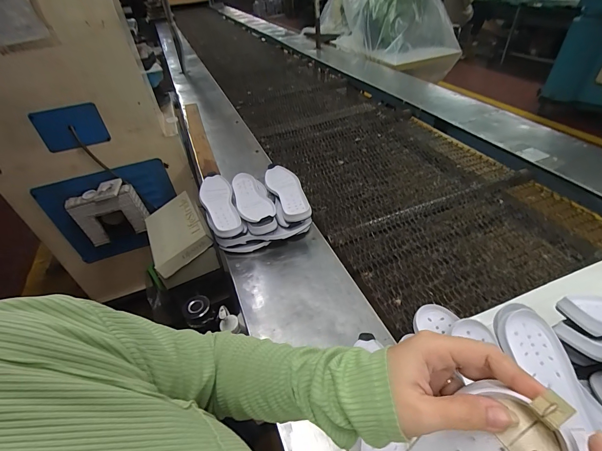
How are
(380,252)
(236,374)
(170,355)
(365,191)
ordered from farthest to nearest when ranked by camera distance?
1. (365,191)
2. (380,252)
3. (236,374)
4. (170,355)

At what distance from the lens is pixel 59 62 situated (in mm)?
920

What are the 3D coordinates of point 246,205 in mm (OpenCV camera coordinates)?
(-150, -56, 875)

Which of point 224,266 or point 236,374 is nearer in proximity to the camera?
point 236,374

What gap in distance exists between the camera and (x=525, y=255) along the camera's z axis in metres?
0.79

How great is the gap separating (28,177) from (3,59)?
38.0 centimetres

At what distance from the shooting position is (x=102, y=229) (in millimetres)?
1262

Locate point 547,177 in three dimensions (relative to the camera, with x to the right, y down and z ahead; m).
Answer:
(0.823, -0.162, 1.052)

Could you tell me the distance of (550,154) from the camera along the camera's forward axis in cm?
111.0

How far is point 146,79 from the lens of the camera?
4.138ft

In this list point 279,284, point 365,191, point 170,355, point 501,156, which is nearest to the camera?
point 170,355

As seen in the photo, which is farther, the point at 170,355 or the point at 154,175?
the point at 154,175

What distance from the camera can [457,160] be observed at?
116.3 centimetres

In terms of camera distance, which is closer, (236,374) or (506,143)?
(236,374)

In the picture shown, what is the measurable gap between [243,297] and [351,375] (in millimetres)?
526

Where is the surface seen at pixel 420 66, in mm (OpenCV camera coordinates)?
(816, -1090, 2160)

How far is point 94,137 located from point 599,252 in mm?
1540

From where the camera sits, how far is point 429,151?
1241mm

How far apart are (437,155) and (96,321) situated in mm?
1240

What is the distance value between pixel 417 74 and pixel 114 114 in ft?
6.47

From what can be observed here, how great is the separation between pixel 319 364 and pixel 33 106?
1215mm

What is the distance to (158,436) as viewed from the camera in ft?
0.66

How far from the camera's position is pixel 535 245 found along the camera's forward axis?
81.2 cm
